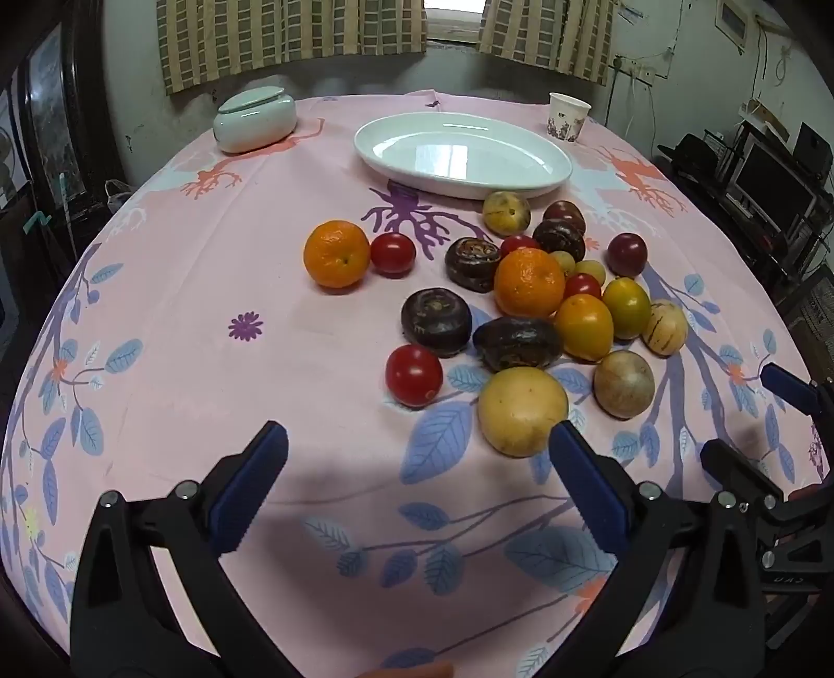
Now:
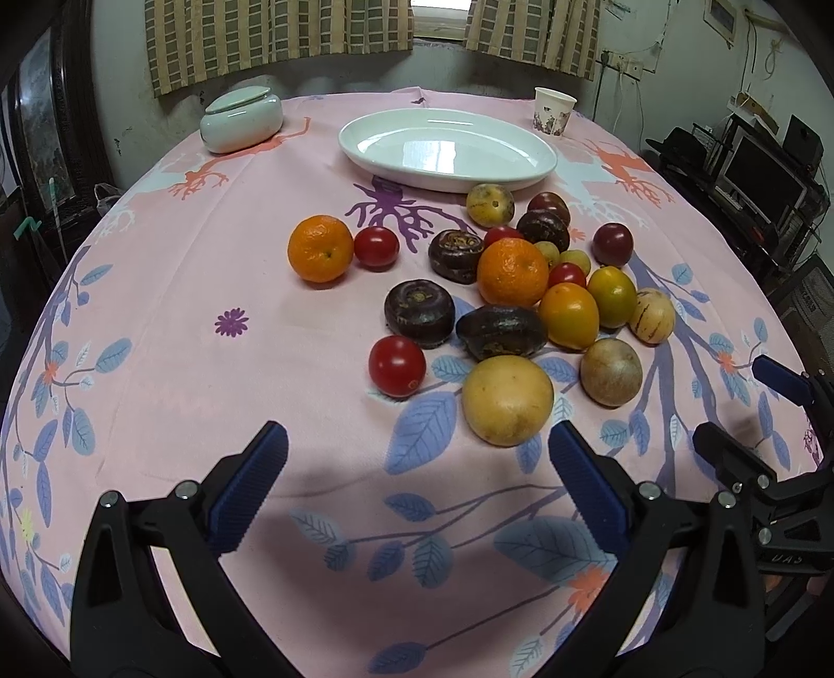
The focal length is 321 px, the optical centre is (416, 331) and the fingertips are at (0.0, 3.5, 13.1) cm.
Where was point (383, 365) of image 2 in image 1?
[401, 374]
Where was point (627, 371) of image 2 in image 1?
[640, 383]
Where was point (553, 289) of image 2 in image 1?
[569, 300]
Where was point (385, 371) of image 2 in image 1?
[402, 380]
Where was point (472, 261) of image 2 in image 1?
[489, 270]
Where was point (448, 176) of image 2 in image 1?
[464, 182]
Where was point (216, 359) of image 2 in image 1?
[227, 363]
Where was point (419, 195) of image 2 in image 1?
[435, 200]
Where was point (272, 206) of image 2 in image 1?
[289, 210]
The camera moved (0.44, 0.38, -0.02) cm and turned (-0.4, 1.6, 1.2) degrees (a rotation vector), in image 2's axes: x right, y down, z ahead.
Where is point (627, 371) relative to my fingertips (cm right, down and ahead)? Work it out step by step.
Same point in image 1: (640, 383)
Lens distortion: too large to triangulate
Estimated depth ≈ 14.9 cm
Right of the camera ≈ 11.6 cm
Down from the camera ≈ 2.2 cm
Offset = (right, down, depth) - fingertips = (11.6, 2.2, 14.9) - (0.0, 3.5, 13.1) = (11.6, -1.3, 1.8) cm
Between the fingers? no
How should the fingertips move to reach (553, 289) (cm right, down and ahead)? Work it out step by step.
Same point in image 1: (569, 300)
Lens distortion: small
With the camera's turn undone = (569, 300) rotated by (0.4, -1.6, -1.2) degrees = (558, 295)
Disparity in y = 295 - 289 = 6 px, too small to triangulate
Estimated depth ≈ 18.2 cm
Right of the camera ≈ 8.3 cm
Down from the camera ≈ -2.5 cm
Offset = (right, down, depth) - fingertips = (8.3, -2.5, 18.2) - (0.0, 3.5, 13.1) = (8.3, -6.0, 5.1) cm
Between the fingers? no
